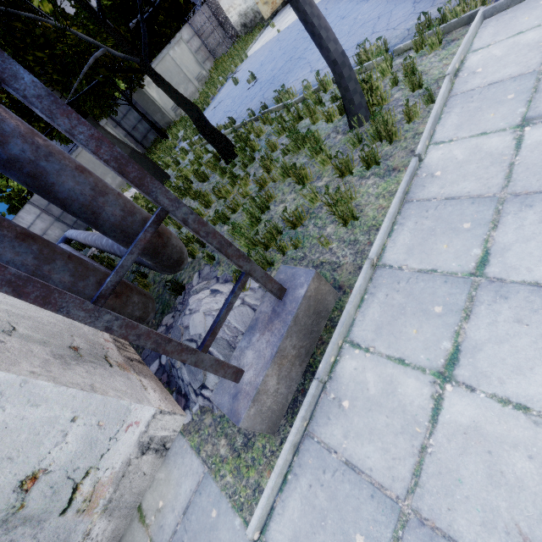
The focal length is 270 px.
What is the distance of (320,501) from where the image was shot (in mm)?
2365

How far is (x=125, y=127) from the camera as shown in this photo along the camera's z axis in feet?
71.6

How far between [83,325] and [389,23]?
10095 millimetres

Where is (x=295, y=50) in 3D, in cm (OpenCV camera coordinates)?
(101, -890, 1093)

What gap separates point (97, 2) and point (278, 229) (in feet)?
21.7

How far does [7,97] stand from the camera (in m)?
6.08

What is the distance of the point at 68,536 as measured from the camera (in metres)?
3.08

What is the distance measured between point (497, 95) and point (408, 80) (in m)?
1.73

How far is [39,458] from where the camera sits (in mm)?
2814

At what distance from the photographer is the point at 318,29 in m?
4.11

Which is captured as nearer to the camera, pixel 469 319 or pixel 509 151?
pixel 469 319

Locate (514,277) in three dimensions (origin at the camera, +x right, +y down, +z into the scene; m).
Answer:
(2.12, 0.06, 2.36)

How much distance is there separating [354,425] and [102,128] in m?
13.4

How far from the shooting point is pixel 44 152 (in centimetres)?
286

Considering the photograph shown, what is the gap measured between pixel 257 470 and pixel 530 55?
6083 millimetres

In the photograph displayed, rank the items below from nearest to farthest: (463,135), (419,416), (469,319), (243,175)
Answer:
(419,416), (469,319), (463,135), (243,175)

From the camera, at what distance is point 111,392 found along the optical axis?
10.9 ft

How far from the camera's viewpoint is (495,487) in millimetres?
1807

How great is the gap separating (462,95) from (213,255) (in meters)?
5.03

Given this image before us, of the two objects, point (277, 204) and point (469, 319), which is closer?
point (469, 319)

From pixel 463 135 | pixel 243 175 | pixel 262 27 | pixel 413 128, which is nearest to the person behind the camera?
pixel 463 135

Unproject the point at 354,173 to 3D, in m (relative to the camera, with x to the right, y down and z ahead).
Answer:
(1.38, -1.62, 4.48)

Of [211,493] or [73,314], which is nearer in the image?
[73,314]
